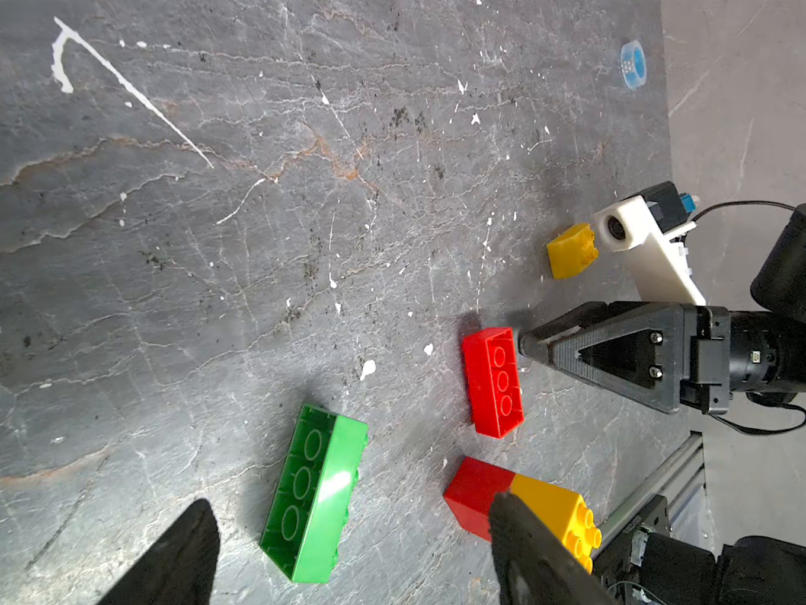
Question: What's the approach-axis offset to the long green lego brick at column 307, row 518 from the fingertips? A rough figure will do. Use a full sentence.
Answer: Along the tool axis, the long green lego brick at column 307, row 518 sits beyond the tool tip by 5 centimeters.

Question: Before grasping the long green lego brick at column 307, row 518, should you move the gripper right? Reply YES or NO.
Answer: NO

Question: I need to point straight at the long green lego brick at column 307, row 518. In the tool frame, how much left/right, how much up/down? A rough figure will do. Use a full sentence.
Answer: Aligning the claw with the long green lego brick at column 307, row 518 in the tool frame takes 2 centimeters left and 6 centimeters down.

